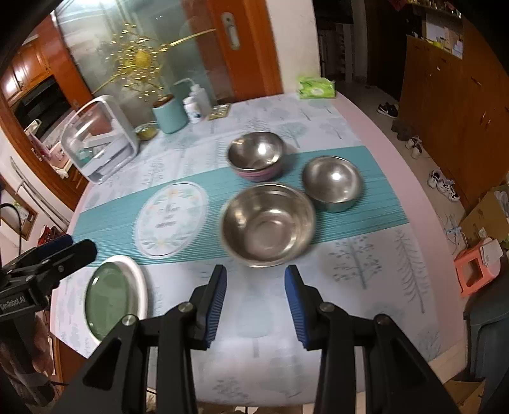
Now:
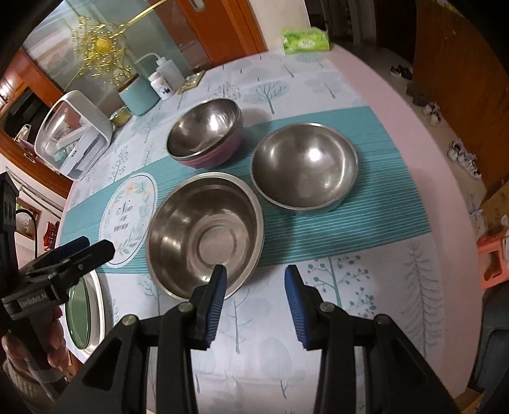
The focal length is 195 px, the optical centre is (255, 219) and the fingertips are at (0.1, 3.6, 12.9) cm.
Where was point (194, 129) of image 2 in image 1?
[248, 150]
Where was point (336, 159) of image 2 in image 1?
[349, 178]
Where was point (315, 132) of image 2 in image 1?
[337, 162]
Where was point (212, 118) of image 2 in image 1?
[261, 145]
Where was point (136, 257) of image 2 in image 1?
[188, 247]
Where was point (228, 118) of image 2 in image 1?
[275, 147]
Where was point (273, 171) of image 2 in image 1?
[313, 185]
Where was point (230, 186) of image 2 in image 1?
[286, 192]
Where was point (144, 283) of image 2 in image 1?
[198, 268]
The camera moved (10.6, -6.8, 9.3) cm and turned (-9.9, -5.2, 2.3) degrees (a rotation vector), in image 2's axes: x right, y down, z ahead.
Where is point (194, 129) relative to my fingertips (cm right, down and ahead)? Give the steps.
Same point in image 1: (248, 150)
Lens distortion: too large to triangulate
Estimated depth ~ 27.6 cm
Right of the camera ~ -9.7 cm
Down from the camera ~ -14.4 cm
From the fingertips = (right, down, depth) - fingertips = (-9.7, -14.4, 27.6) - (0.1, 3.6, 12.9) = (-9.8, -18.0, 14.7) cm
Would closing now pinch that exact spot? no
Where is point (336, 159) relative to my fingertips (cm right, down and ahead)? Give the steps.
Same point in image 1: (349, 178)
Lens distortion: too large to triangulate
Estimated depth ~ 18.2 cm
Right of the camera ~ 8.4 cm
Down from the camera ~ -6.2 cm
From the fingertips = (right, down, depth) - fingertips = (8.4, -6.2, 18.2) - (0.1, 3.6, 12.9) = (8.3, -9.8, 5.3) cm
Would closing now pinch that exact spot? no
